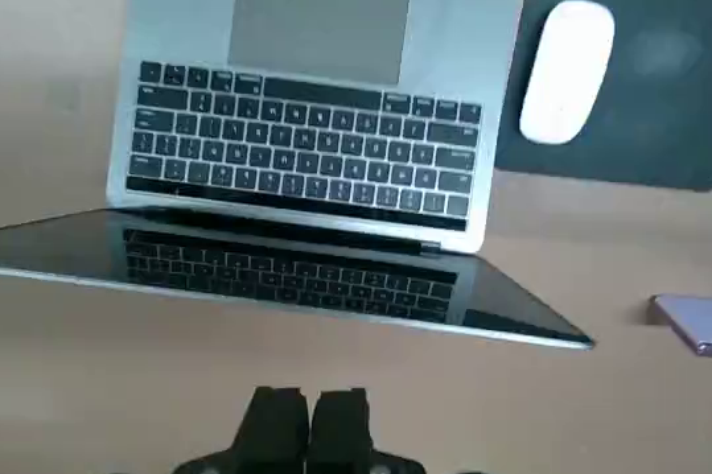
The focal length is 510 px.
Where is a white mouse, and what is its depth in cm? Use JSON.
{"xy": [566, 53], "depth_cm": 41.2}
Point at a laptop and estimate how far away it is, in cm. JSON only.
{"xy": [312, 134], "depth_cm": 40.4}
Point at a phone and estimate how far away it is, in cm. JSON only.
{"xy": [708, 325], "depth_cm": 46.2}
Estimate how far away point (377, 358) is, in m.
0.56
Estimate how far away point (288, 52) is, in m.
0.40
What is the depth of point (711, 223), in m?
0.48
